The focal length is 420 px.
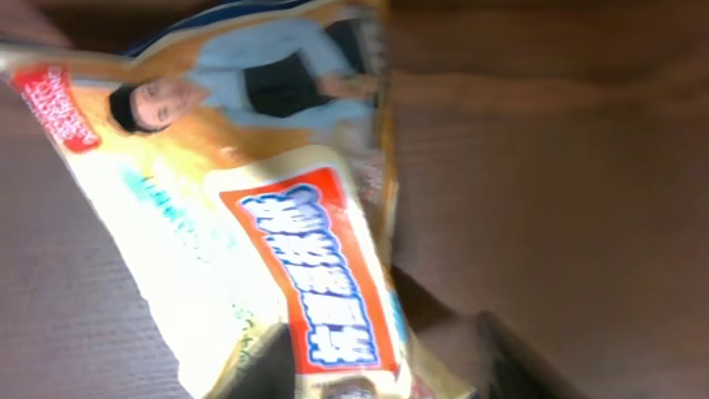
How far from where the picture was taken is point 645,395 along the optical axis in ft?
0.866

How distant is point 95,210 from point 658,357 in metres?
0.324

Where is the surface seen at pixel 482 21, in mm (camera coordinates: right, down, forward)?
(56, -77, 181)

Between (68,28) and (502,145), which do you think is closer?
(68,28)

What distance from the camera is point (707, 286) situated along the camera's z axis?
24.7cm

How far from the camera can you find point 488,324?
0.744ft

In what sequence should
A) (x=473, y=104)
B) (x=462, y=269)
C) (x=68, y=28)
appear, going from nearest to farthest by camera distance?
(x=68, y=28) → (x=473, y=104) → (x=462, y=269)

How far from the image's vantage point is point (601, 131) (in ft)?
0.674

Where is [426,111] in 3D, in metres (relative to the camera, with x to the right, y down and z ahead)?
(0.033, -0.039, 0.188)

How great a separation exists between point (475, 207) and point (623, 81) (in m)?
0.096

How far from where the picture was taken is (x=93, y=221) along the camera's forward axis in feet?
0.584

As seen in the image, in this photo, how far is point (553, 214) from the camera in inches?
8.43

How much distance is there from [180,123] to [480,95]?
0.130 m

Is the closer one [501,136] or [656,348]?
[501,136]

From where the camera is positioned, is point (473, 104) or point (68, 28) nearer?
point (68, 28)

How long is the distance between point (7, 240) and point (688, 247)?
340 millimetres

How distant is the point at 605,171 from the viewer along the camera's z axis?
212mm

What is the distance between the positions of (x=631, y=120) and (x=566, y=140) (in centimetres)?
3.7

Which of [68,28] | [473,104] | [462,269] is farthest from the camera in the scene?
[462,269]

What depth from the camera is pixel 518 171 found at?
8.03 inches

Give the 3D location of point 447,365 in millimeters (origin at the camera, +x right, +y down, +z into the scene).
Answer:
(51, 91, 228)

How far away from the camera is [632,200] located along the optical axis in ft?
0.723

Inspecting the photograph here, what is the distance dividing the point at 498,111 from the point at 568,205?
0.216 ft
